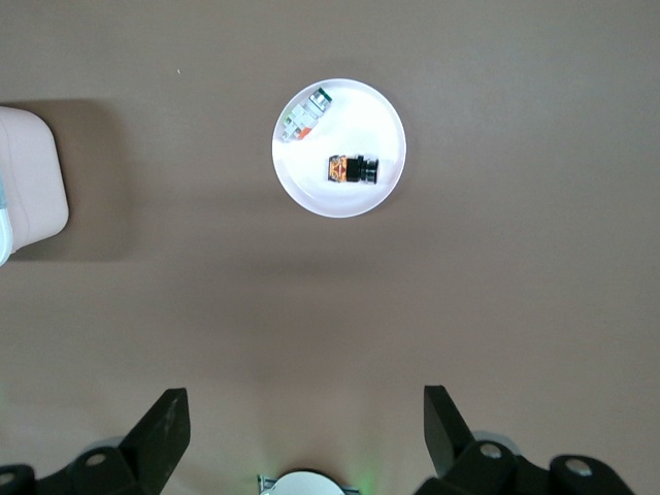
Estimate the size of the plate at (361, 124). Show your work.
Real size: about 18.5 cm
Opposite edges: (339, 78), (339, 217)
Apparent size = 217 - 78 = 139 px
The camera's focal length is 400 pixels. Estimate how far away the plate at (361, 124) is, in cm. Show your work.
Depth = focal length * real size / apparent size = 400 * 18.5 / 139 = 53.2 cm
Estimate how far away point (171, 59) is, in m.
0.564
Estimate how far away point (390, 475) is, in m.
0.691
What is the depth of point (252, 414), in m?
0.702
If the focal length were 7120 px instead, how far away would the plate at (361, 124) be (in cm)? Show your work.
Depth = focal length * real size / apparent size = 7120 * 18.5 / 139 = 947.6 cm
